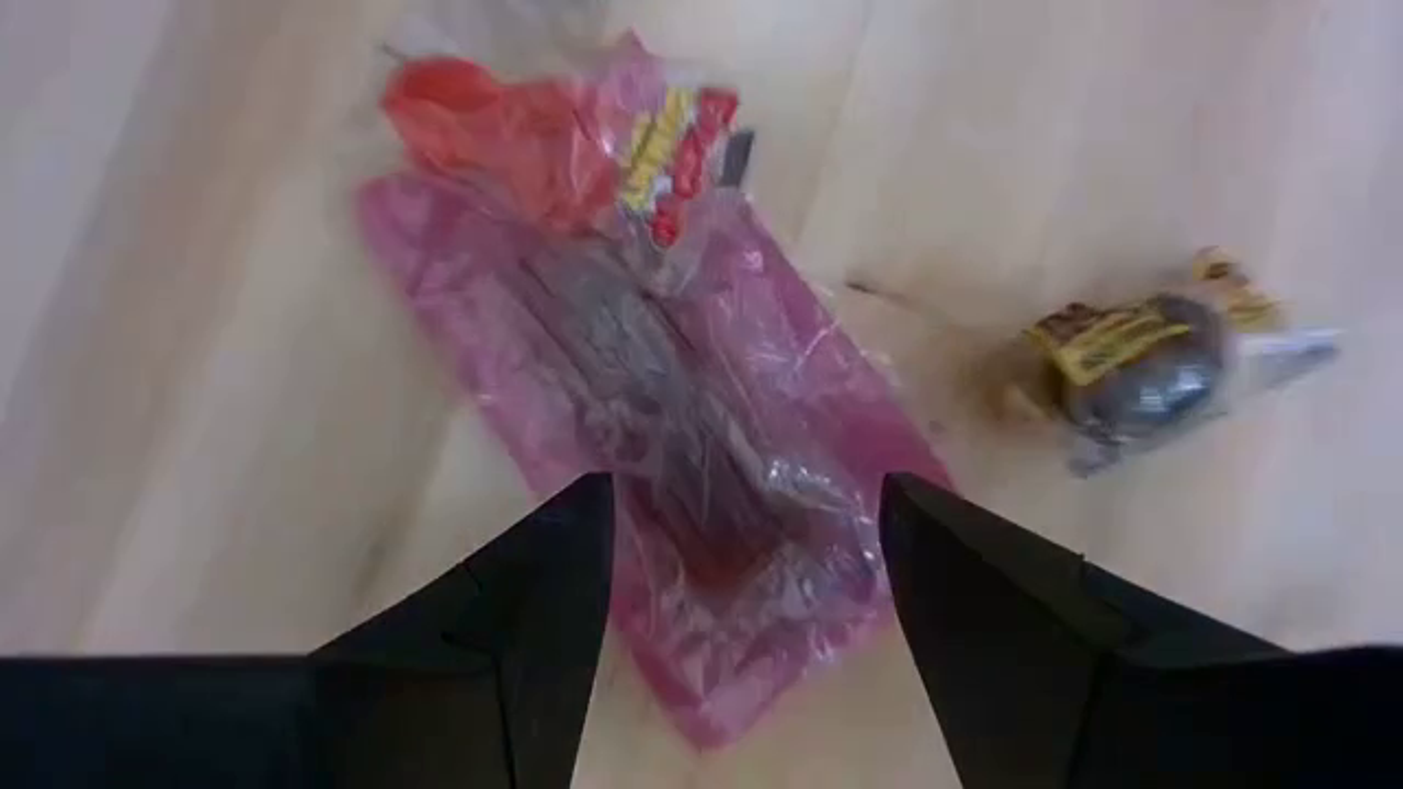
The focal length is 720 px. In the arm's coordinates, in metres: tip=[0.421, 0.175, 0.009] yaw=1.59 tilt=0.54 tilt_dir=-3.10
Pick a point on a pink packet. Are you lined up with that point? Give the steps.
Pink packet: at (660, 417)
Going straight down, the gripper lands at: (761, 516)
Error right in the image ≈ -0.017 m
Error up in the image ≈ 0.016 m
Image right, in the arm's axes = (cos(yaw), sin(yaw)) = (cos(1.59), sin(1.59)) = (-0.019, 1.000)
Image up, in the arm's axes = (-sin(yaw), cos(yaw)) = (-1.000, -0.019)
Move = error right × image right + error up × image up = -0.017 × (-0.019, 1.000) + 0.016 × (-1.000, -0.019) = (-0.016, -0.017) m
Target = tip + move = (0.421, 0.175) + (-0.016, -0.017) = (0.405, 0.158) m
Length of the move = √((-0.016)² + (-0.017)²) = 0.023 m
Lined up (within 0.02 m)? 0.023 ≥ 0.02, so no
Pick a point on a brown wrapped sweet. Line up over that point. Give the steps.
Brown wrapped sweet: at (1151, 362)
Going straight down, the gripper lands at: (761, 516)
Error right in the image ≈ 0.059 m
Error up in the image ≈ 0.023 m
Image right, in the arm's axes = (cos(yaw), sin(yaw)) = (cos(1.59), sin(1.59)) = (-0.019, 1.000)
Image up, in the arm's axes = (-sin(yaw), cos(yaw)) = (-1.000, -0.019)
Move = error right × image right + error up × image up = 0.059 × (-0.019, 1.000) + 0.023 × (-1.000, -0.019) = (-0.024, 0.059) m
Target = tip + move = (0.421, 0.175) + (-0.024, 0.059) = (0.397, 0.234) m
Length of the move = √((-0.024)² + 0.059²) = 0.064 m
Lined up to begin with (within 0.02 m)? 0.064 ≥ 0.02, so no
